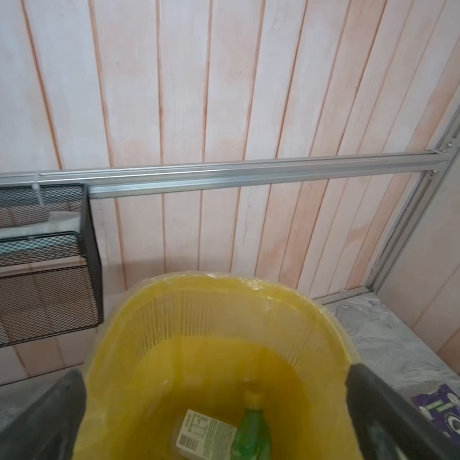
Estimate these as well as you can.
(1) From where this photo was taken, how far away is the green bottle, in cm?
Solution: 39.3cm.
(2) How far left or right of the fingertips is the green bottle, in cm?
Solution: Right 5.5cm.
(3) Which direction, up or down in its own view, must the hand go to point right at the green bottle?
Solution: Down.
